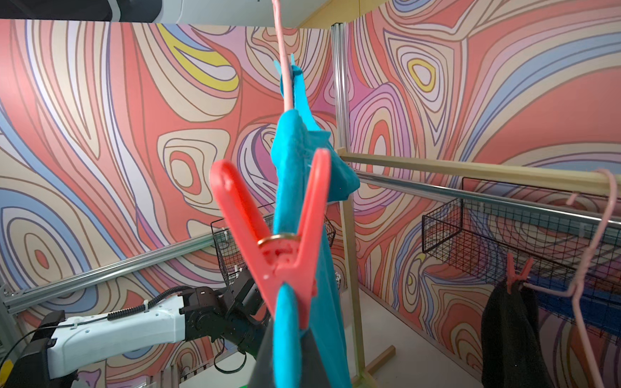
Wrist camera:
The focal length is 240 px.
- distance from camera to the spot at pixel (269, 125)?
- around 77 cm
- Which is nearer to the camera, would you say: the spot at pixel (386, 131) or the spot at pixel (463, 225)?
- the spot at pixel (463, 225)
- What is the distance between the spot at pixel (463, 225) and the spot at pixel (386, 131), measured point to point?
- around 33 cm
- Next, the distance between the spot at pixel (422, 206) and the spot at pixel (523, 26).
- around 43 cm
